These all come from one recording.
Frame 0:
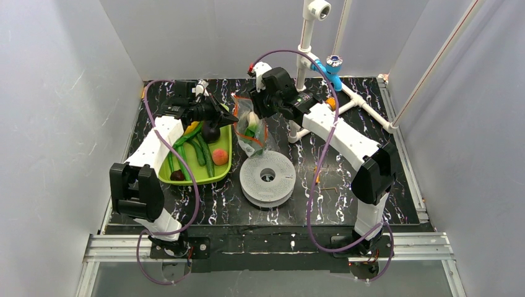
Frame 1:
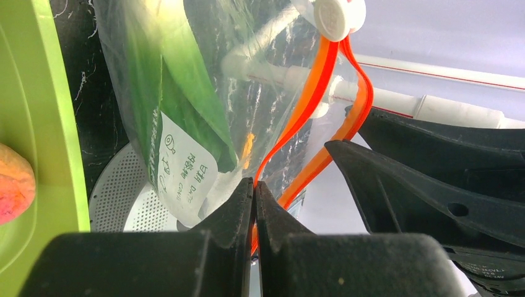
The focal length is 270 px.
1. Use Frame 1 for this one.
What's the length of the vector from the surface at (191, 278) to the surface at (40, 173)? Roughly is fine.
approx. 234 millimetres
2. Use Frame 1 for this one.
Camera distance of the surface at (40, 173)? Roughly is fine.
approx. 202 millimetres
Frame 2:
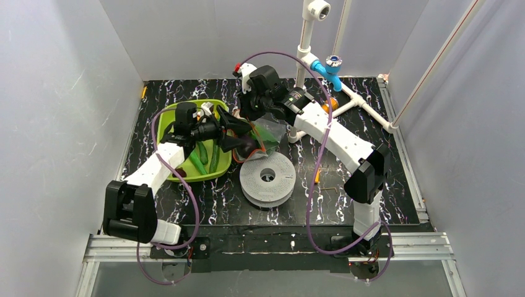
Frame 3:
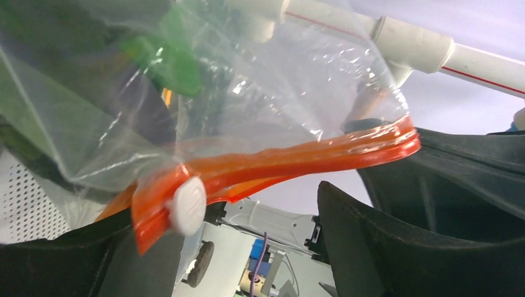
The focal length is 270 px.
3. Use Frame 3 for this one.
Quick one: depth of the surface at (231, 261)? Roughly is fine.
approx. 2627 millimetres
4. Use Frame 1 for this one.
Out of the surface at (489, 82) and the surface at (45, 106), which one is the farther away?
the surface at (489, 82)
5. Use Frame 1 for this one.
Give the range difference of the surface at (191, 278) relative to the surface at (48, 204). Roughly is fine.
approx. -181 millimetres
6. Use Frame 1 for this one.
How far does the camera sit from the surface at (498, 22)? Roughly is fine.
approx. 569 millimetres
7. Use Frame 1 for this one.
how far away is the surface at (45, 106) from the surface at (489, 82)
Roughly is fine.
approx. 777 millimetres
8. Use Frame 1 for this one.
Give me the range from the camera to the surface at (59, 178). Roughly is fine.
approx. 194 millimetres
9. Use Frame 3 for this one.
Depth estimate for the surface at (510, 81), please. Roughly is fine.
approx. 231 millimetres
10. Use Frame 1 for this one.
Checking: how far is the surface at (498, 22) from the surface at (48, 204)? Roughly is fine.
approx. 837 millimetres
